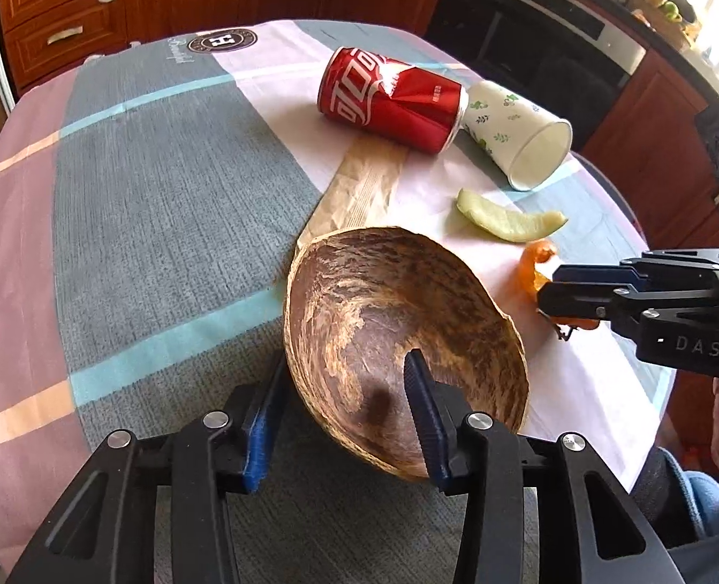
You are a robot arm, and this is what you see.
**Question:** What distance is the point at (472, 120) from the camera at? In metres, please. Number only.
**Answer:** 0.227

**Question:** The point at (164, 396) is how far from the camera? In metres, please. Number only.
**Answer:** 0.108

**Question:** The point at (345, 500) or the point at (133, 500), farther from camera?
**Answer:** point at (345, 500)

